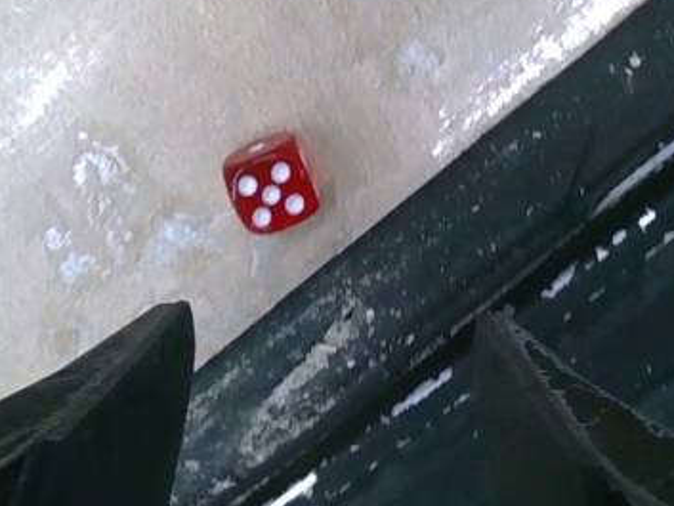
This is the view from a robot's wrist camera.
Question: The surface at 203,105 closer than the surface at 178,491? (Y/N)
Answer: Y

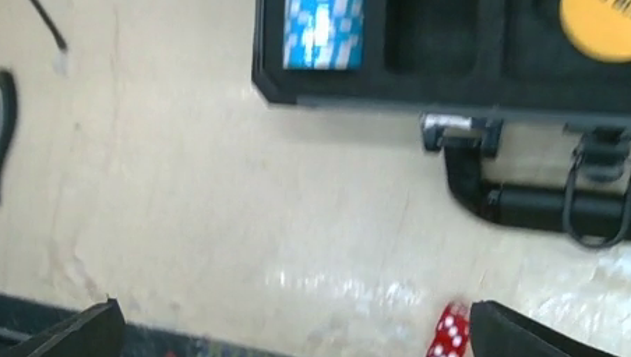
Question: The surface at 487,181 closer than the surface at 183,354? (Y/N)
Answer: Y

